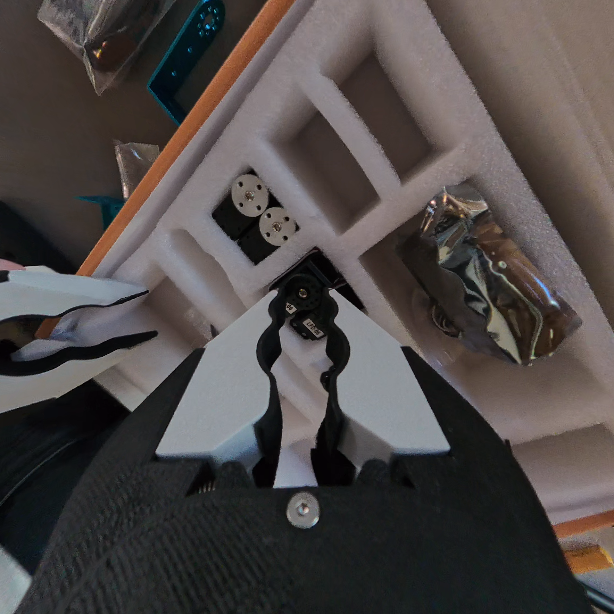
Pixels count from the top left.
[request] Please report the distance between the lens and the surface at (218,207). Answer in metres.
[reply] 0.160 m
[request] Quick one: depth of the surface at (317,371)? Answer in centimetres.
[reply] 18.8 cm
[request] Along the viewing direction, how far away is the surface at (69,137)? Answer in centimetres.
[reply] 22.3 cm
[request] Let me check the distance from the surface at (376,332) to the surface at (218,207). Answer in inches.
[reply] 4.6 in
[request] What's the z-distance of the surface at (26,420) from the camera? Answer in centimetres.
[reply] 28.0 cm
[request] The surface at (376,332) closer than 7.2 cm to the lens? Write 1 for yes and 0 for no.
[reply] 0
